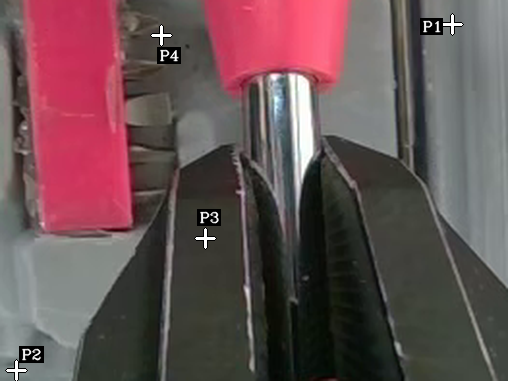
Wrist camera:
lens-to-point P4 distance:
12.7 cm
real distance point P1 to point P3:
7.0 cm
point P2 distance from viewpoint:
13.7 cm
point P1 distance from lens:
12.3 cm
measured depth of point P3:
7.3 cm
